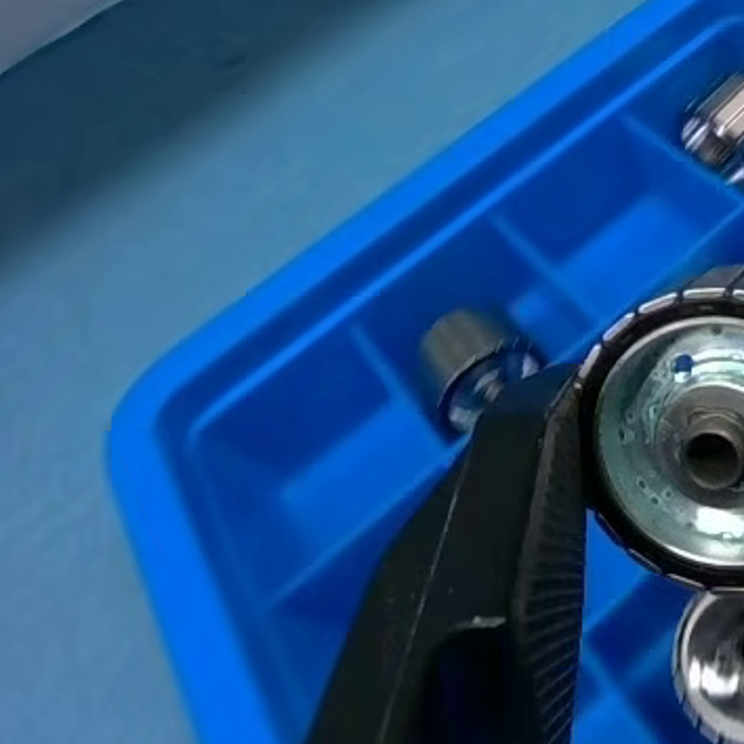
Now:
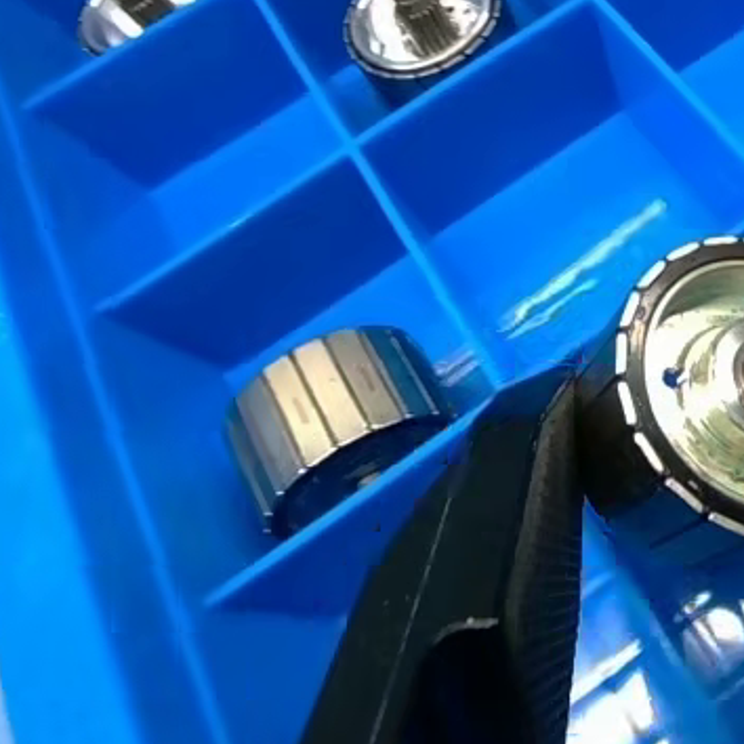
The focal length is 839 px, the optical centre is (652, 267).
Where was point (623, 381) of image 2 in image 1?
moved
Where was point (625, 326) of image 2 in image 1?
moved
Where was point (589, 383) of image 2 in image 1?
on the gripper
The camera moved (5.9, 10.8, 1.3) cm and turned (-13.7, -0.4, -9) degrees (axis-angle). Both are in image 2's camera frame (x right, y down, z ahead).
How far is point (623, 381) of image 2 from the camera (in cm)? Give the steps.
In image 1: it moved, so can't triangulate
Estimated depth ≈ 9.4 cm
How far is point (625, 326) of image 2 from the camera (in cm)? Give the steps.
In image 1: it moved, so can't triangulate
Estimated depth ≈ 9.7 cm
